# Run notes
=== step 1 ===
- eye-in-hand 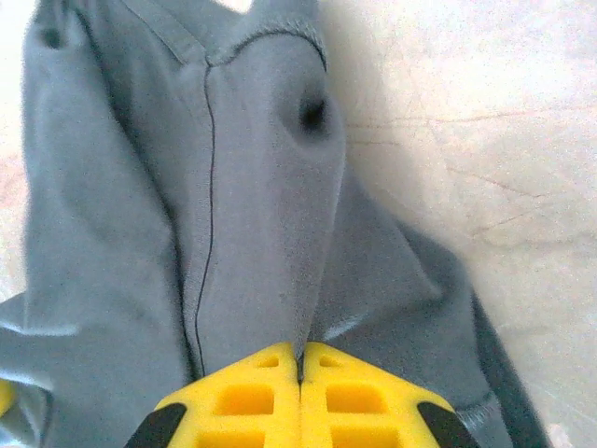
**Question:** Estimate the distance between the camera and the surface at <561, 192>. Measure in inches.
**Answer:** approx. 4.2in

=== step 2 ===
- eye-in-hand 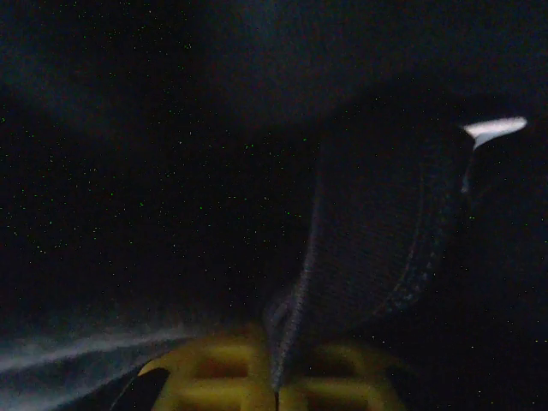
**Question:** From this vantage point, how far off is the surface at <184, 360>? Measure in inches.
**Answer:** approx. 2.7in

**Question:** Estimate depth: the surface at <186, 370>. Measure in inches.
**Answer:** approx. 2.5in

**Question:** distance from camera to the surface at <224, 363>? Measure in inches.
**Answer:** approx. 2.8in

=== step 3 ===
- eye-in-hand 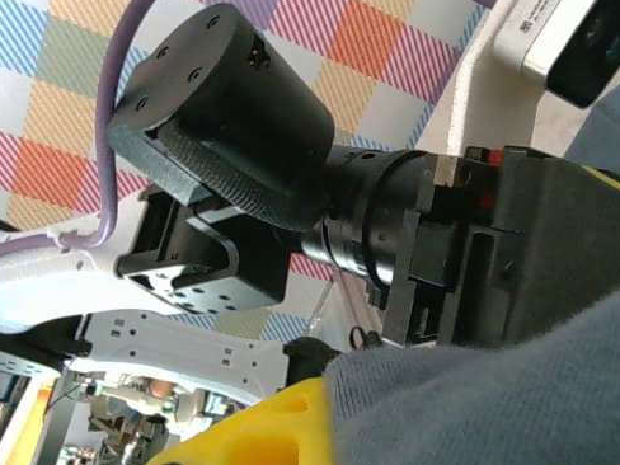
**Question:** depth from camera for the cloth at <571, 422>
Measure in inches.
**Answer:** approx. 2.0in

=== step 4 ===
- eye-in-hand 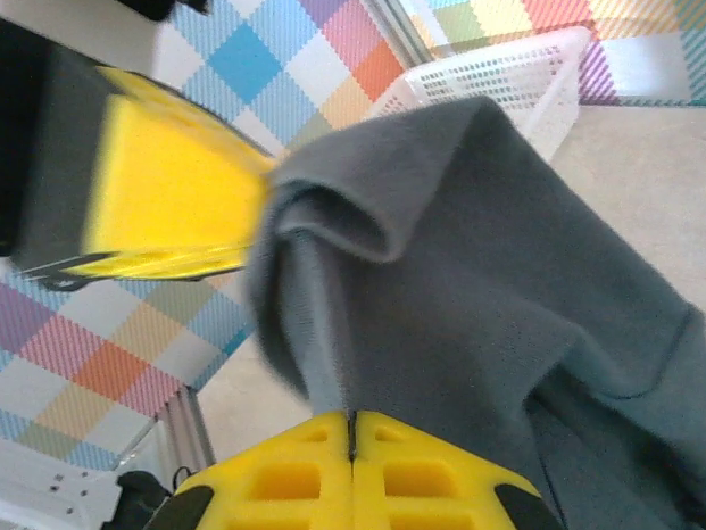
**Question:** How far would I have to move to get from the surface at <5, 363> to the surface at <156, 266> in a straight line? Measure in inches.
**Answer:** approx. 28.9in

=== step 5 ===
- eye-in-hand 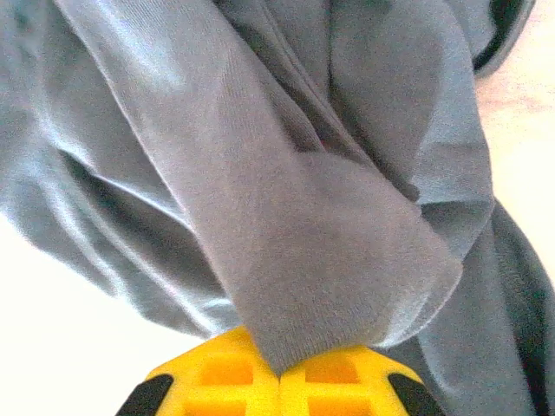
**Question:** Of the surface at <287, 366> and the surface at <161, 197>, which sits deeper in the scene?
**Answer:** the surface at <161, 197>

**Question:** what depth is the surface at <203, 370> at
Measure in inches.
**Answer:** approx. 2.7in

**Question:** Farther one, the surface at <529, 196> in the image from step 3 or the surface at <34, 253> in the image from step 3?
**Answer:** the surface at <34, 253> in the image from step 3

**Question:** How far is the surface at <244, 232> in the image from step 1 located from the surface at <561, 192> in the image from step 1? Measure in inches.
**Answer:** approx. 4.1in

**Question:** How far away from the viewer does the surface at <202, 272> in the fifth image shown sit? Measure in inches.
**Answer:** approx. 6.7in

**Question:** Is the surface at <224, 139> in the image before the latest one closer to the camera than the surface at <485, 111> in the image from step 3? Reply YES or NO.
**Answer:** YES

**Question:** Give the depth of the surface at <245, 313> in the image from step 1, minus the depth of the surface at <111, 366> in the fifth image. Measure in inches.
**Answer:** -3.6in

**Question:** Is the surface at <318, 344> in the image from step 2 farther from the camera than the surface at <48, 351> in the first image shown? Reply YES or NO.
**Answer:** NO

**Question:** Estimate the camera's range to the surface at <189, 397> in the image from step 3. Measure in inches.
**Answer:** approx. 54.7in

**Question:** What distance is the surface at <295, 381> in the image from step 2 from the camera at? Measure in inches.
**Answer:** approx. 2.4in

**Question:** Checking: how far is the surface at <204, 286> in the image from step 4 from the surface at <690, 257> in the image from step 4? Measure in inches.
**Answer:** approx. 26.3in

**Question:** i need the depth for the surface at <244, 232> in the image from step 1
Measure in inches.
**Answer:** approx. 5.6in

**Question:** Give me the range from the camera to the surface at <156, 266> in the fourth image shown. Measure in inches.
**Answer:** approx. 4.4in

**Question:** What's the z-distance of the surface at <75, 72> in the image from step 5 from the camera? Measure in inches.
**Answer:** approx. 6.2in

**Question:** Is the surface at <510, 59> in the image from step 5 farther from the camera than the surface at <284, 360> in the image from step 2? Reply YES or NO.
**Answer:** YES

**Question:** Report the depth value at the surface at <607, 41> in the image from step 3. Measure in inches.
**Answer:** approx. 5.9in

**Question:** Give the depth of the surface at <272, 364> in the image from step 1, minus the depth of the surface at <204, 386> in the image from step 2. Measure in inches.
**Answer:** 0.9in

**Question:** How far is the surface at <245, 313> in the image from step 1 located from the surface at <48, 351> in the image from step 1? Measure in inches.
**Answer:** approx. 4.8in

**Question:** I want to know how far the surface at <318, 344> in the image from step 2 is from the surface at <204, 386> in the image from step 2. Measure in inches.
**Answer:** approx. 1.0in

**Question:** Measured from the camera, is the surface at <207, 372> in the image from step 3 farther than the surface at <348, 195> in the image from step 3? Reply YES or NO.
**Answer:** YES

